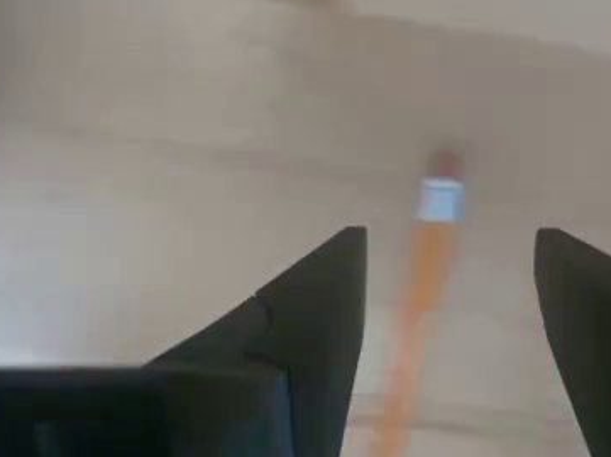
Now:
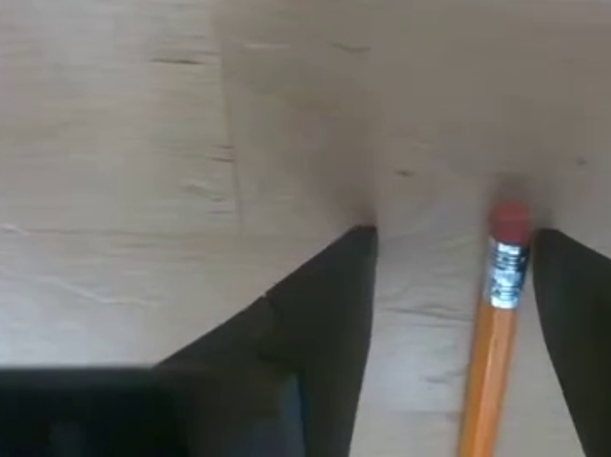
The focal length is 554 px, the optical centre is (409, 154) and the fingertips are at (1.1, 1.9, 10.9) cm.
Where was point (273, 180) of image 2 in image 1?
[288, 122]
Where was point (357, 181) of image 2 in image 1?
[340, 129]
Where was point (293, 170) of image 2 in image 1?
[302, 117]
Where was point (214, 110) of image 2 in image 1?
[265, 77]
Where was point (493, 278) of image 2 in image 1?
[428, 199]
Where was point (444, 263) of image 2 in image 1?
[390, 188]
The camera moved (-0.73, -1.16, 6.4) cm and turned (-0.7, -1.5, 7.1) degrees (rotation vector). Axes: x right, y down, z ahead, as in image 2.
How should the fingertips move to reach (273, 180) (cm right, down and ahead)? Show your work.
Match in image 1: (288, 122)
Lens distortion: small
With the camera's turn undone = (288, 122) rotated by (0.7, 1.5, -7.1) degrees = (300, 130)
Parallax in y = 130 - 180 = -50 px
Pixels from centre = 130 - 154 = -24 px
Depth = (focal length * move down - pixels from centre * move ahead) / parallax = (554 * (-1.16) - (-24) * 6.4) / (-50) = (-642.64 - (-153.6)) / (-50) = -489.04 / (-50) = 9.8 cm
Right of the camera = (x - centre x) * depth / focal length = (273 - 409) * 9.8 / 554 = -2.4 cm
Down from the camera = (y - centre y) * depth / focal length = (180 - 154) * 9.8 / 554 = 0.5 cm
Offset = (right, down, depth) - fingertips = (-2.4, 0.5, 9.8) - (1.1, 1.9, 10.9) = (-3.5, -1.4, -1.1) cm
Is that point where the fingertips would close? maybe
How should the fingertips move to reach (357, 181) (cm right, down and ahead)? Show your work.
Match in image 1: (340, 129)
Lens distortion: small
With the camera's turn undone = (340, 129) rotated by (0.7, 1.5, -7.1) degrees = (352, 130)
Parallax in y = 130 - 181 = -51 px
Pixels from centre = 130 - 154 = -24 px
Depth = (focal length * move down - pixels from centre * move ahead) / parallax = (554 * (-1.16) - (-24) * 6.4) / (-51) = (-642.64 - (-153.6)) / (-51) = -489.04 / (-51) = 9.6 cm
Right of the camera = (x - centre x) * depth / focal length = (357 - 409) * 9.6 / 554 = -0.9 cm
Down from the camera = (y - centre y) * depth / focal length = (181 - 154) * 9.6 / 554 = 0.5 cm
Offset = (right, down, depth) - fingertips = (-0.9, 0.5, 9.6) - (1.1, 1.9, 10.9) = (-2.0, -1.4, -1.3) cm
Is that point where the fingertips would close? maybe
